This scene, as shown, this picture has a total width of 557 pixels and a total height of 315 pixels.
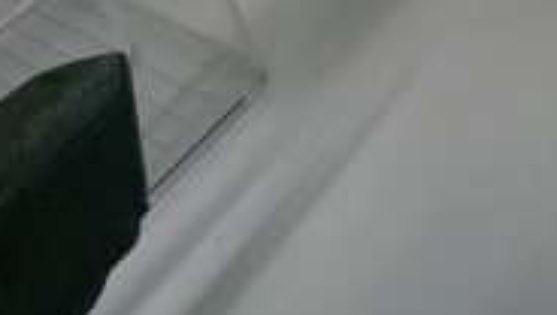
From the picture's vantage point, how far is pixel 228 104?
0.205 metres

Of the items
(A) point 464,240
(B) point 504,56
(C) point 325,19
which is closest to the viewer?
(A) point 464,240

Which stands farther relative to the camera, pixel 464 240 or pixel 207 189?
pixel 207 189

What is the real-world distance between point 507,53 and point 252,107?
7.8cm

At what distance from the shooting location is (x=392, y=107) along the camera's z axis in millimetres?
185

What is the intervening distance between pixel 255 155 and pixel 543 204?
0.265 feet

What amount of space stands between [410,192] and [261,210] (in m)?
0.040

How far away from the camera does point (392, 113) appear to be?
18.3 centimetres

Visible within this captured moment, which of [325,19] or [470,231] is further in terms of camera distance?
[325,19]

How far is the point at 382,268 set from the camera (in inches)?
6.08

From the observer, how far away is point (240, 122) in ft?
0.657

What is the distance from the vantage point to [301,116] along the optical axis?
0.194m

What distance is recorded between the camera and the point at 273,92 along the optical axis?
0.205 metres

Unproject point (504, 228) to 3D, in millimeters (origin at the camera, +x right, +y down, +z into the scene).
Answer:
(53, 17, 150)

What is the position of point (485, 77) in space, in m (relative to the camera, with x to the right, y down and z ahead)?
(0.059, -0.023, 0.180)

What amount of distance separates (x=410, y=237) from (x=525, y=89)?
5.5 centimetres

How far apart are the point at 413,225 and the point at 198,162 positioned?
69mm

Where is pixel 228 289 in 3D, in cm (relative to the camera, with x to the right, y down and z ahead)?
(-1.1, 3.2, 16.5)

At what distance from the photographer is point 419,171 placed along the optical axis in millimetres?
168

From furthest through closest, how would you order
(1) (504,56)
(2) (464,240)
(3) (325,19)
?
(3) (325,19), (1) (504,56), (2) (464,240)

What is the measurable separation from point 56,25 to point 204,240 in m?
0.133

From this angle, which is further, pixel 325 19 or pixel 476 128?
pixel 325 19

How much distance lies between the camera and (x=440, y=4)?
0.671ft
